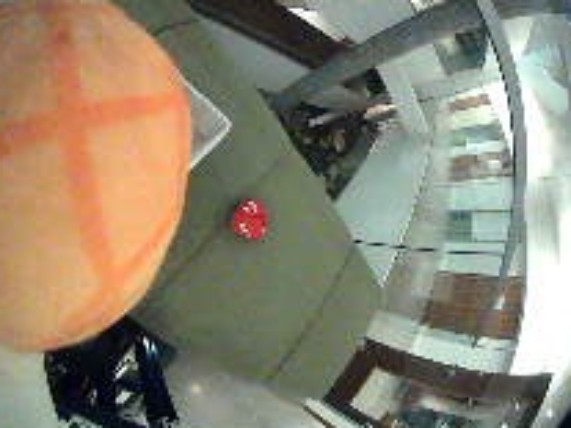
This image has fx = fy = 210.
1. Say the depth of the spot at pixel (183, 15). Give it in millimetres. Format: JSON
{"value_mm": 437}
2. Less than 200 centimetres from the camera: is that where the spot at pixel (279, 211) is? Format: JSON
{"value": true}
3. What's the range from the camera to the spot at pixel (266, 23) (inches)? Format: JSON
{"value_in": 120.9}
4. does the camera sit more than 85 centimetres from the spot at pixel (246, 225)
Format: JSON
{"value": false}
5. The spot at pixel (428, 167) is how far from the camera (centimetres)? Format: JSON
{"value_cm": 332.3}
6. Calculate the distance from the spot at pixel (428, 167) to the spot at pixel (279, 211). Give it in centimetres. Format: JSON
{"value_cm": 379.8}
